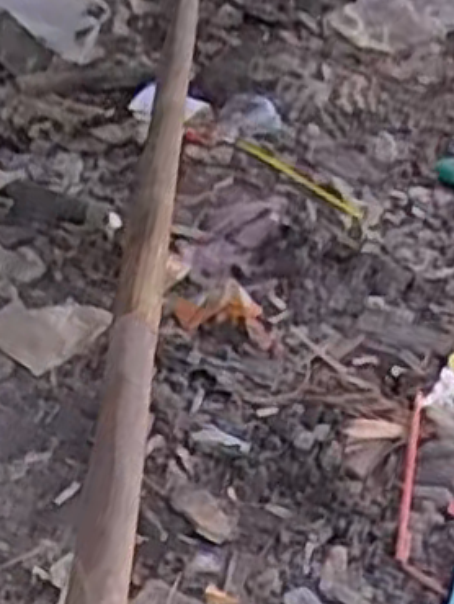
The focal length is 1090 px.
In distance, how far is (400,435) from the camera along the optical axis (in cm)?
111.3

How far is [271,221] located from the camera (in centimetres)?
136.6

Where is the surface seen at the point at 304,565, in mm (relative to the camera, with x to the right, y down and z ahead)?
(69, 234, 955)

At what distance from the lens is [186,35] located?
1.576 m

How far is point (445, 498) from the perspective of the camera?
3.422ft

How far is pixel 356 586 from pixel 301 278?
445mm

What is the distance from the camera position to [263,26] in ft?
6.159

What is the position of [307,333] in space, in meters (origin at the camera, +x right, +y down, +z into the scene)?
(0.089, 0.037, 1.234)

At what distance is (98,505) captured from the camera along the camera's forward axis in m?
0.807

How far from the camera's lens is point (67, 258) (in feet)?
4.213

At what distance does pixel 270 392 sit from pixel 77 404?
8.04 inches

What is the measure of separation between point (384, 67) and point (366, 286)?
0.587 metres

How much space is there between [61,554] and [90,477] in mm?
81

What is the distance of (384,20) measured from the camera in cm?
189.3

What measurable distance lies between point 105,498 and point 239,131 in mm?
879

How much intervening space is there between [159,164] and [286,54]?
595 millimetres

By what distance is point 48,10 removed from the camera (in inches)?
69.97

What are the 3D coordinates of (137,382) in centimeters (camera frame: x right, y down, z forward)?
(-7.9, 7.2, 96.5)
